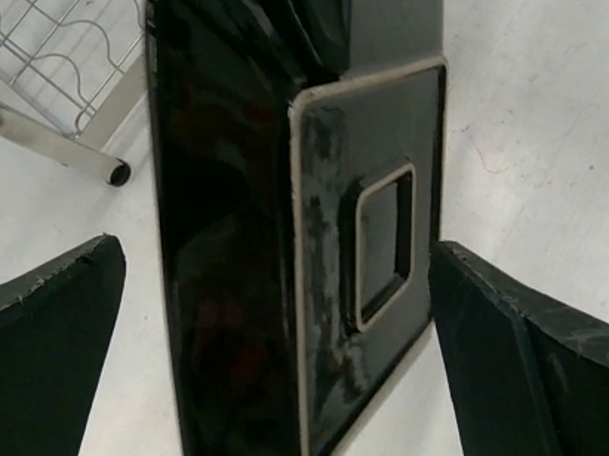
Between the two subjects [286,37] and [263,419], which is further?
[263,419]

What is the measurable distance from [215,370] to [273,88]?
0.085 metres

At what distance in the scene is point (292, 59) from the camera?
0.554 feet

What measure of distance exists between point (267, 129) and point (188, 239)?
3.7 centimetres

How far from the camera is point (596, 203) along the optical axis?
1.263 ft

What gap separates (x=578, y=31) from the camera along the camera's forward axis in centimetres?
40.5

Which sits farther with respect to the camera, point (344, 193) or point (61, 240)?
point (61, 240)

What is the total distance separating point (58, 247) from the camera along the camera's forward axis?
501mm

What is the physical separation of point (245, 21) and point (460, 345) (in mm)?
98

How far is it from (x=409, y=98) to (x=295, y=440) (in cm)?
13.8

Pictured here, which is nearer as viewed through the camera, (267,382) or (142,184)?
(267,382)

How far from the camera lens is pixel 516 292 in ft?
0.346

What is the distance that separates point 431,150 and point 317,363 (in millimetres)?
122

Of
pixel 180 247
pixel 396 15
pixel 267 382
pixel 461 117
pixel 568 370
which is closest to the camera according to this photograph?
pixel 568 370

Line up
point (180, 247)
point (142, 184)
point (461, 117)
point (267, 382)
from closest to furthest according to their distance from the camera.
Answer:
1. point (180, 247)
2. point (267, 382)
3. point (461, 117)
4. point (142, 184)

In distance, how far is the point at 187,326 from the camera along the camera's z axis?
0.169 metres

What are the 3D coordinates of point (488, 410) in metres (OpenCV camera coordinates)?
(0.033, 0.033, 0.108)

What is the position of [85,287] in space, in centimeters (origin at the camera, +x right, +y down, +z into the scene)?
(-4.8, 1.3, 12.7)

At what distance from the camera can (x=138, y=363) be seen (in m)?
0.461

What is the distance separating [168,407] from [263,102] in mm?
350

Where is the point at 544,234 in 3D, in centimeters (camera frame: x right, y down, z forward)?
(16.0, 0.4, 39.1)

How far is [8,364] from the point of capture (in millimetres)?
95

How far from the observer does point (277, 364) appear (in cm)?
18.5
